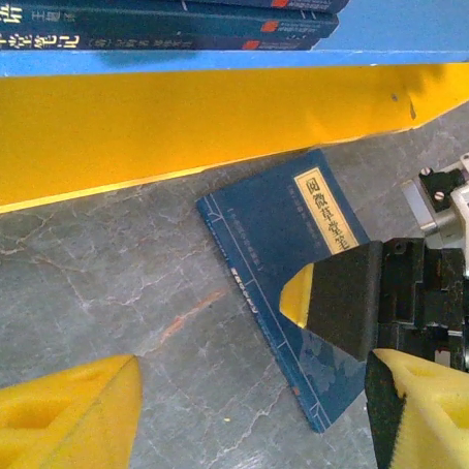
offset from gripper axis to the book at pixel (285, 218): 2.4 cm right; 6.4 cm down
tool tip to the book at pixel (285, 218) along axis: 21.9 cm
